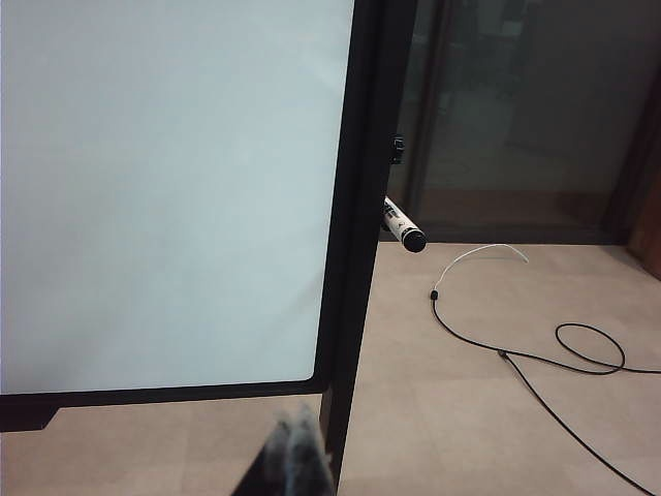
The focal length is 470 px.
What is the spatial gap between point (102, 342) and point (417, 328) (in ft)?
4.16

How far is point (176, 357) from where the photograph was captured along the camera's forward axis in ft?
1.35

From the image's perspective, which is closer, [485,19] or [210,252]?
[210,252]

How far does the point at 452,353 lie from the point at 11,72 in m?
1.37

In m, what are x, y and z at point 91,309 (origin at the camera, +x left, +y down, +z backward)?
(0.193, 0.050, -0.373)

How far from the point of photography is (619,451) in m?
1.18

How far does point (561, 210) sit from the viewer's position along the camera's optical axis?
7.541ft

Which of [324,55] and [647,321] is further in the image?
[647,321]

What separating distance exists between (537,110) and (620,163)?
21.24 inches

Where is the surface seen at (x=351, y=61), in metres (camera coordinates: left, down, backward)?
(-0.010, -0.121, -0.309)

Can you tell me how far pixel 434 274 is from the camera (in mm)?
1902

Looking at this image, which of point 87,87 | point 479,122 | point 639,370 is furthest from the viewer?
point 479,122

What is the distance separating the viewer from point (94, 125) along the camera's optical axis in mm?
306

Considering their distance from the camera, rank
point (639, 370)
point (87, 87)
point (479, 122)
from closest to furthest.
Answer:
point (87, 87)
point (639, 370)
point (479, 122)

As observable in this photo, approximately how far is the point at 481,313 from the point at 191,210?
1.49 meters

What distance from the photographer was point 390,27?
0.953 feet

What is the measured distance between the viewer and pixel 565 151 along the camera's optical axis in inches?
84.80

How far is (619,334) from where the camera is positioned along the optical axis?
163.8cm

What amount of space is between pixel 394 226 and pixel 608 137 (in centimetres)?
222.8

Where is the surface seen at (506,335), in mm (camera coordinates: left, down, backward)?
(-567, 296, -1568)

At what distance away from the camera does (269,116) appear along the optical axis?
0.32 meters

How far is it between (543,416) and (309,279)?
111.9cm

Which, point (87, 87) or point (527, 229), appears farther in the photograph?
point (527, 229)
